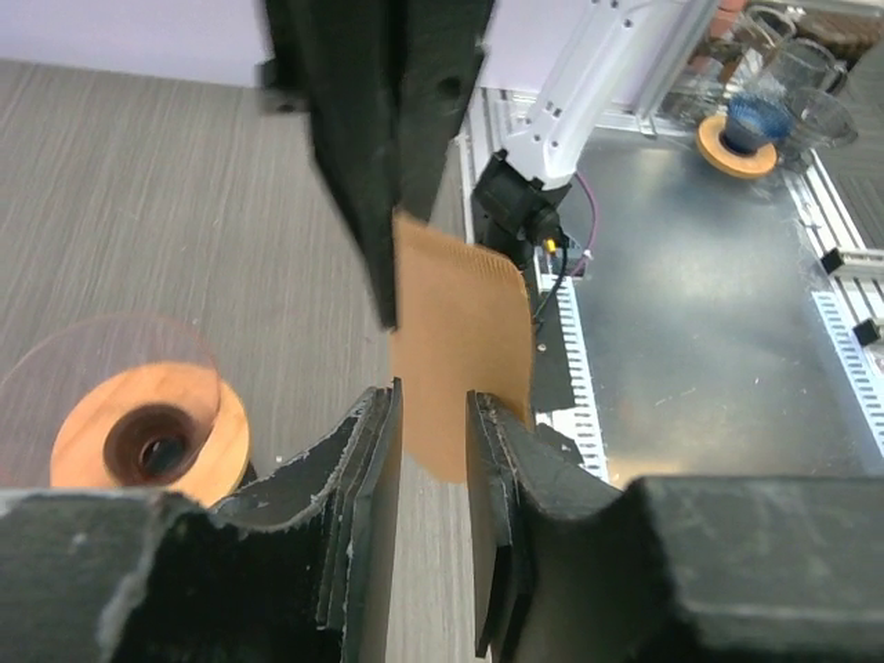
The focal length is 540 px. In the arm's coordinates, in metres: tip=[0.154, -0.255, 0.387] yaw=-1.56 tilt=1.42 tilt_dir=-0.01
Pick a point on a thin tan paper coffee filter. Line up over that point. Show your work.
Thin tan paper coffee filter: pixel (462, 339)
Where the gripper would land: (378, 575)
Gap right in the picture ≈ 0.007 m
Gap up in the picture ≈ 0.016 m
Picture right, in the arm's axes = (cos(yaw), sin(yaw)) = (cos(-1.56), sin(-1.56)) = (0.011, -1.000)
Picture up, in the arm's axes = (-sin(yaw), cos(yaw)) = (1.000, 0.011)
Move = gap right × picture right + gap up × picture up = 0.007 × (0.011, -1.000) + 0.016 × (1.000, 0.011) = (0.016, -0.007) m
New position = tip + move = (0.154, -0.255) + (0.016, -0.007) = (0.170, -0.262) m
Distance to move = √(0.016² + (-0.007)²) = 0.017 m
Already lined up (within 0.02 m)? 0.017 < 0.02, so yes
